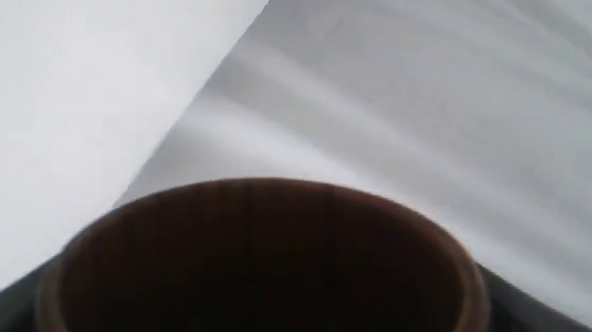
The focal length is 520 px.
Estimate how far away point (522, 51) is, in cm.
99.7
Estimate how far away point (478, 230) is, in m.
0.759
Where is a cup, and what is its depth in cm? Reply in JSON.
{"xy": [259, 299], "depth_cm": 12.5}
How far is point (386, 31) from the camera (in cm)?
94.8
